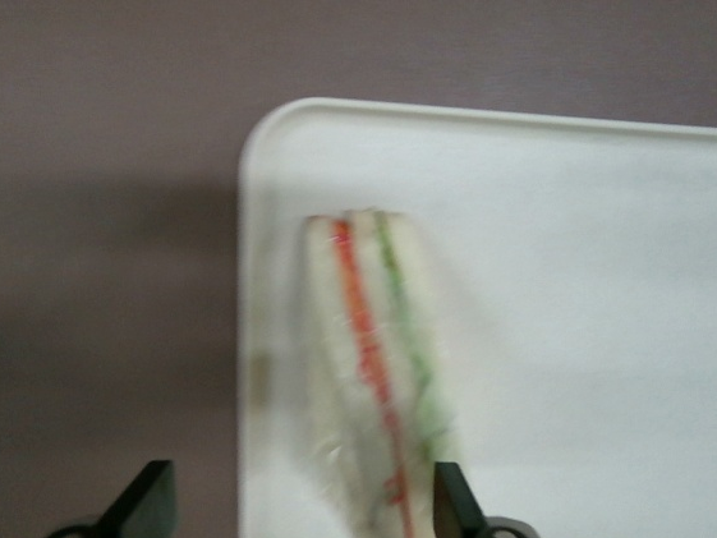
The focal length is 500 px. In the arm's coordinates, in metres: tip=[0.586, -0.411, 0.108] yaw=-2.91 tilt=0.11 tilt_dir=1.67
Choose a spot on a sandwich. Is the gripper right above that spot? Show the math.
Sandwich: pixel (373, 384)
Where the gripper would land: (317, 402)
Gap right in the picture ≈ 0.023 m
Gap up in the picture ≈ 0.017 m
Picture right, in the arm's axes = (cos(yaw), sin(yaw)) = (cos(-2.91), sin(-2.91)) = (-0.973, -0.230)
Picture up, in the arm's axes = (-sin(yaw), cos(yaw)) = (0.230, -0.973)
Move = gap right × picture right + gap up × picture up = 0.023 × (-0.973, -0.230) + 0.017 × (0.230, -0.973) = (-0.018, -0.022) m
Target = tip + move = (0.586, -0.411) + (-0.018, -0.022) = (0.568, -0.433) m
Distance to move = √((-0.018)² + (-0.022)²) = 0.028 m
Lined up (within 0.02 m)? 0.028 ≥ 0.02, so no
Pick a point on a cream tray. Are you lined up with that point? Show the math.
Cream tray: pixel (597, 320)
Where the gripper would land: (317, 402)
Gap right in the picture ≈ 0.142 m
Gap up in the picture ≈ 0.021 m
Picture right, in the arm's axes = (cos(yaw), sin(yaw)) = (cos(-2.91), sin(-2.91)) = (-0.973, -0.230)
Picture up, in the arm's axes = (-sin(yaw), cos(yaw)) = (0.230, -0.973)
Move = gap right × picture right + gap up × picture up = 0.142 × (-0.973, -0.230) + 0.021 × (0.230, -0.973) = (-0.133, -0.053) m
Target = tip + move = (0.586, -0.411) + (-0.133, -0.053) = (0.453, -0.464) m
Distance to move = √((-0.133)² + (-0.053)²) = 0.143 m
Lined up (within 0.02 m)? 0.143 ≥ 0.02, so no
